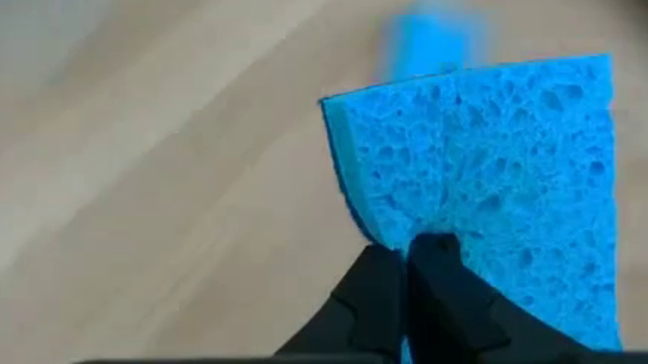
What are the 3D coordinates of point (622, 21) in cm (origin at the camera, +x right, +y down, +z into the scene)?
(27.9, -15.0, 42.6)

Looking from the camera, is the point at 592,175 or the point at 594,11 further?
the point at 594,11

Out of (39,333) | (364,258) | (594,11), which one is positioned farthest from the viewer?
(594,11)

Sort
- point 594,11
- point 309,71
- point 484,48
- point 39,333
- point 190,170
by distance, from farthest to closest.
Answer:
point 594,11 > point 484,48 > point 309,71 > point 190,170 > point 39,333

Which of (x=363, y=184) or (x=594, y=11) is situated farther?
(x=594, y=11)

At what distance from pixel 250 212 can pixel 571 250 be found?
197mm

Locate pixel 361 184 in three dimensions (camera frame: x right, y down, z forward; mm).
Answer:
(8, 0, 100)

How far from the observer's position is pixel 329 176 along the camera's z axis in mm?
298

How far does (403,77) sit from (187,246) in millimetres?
181

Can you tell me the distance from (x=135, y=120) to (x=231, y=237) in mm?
83

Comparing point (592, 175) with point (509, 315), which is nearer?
point (509, 315)

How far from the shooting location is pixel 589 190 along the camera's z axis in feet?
0.35

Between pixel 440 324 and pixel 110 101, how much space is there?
242mm

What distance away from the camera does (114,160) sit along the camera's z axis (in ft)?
0.85

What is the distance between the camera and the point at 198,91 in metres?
0.28

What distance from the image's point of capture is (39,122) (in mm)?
250

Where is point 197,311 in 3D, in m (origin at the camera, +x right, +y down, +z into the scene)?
(-0.066, 0.068, 0.258)

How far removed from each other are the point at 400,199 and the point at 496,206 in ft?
0.07

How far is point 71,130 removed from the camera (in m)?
0.25

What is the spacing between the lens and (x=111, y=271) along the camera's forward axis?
249 millimetres

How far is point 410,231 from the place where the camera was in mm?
101

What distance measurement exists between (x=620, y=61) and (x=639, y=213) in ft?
0.46

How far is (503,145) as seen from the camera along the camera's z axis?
10.3cm
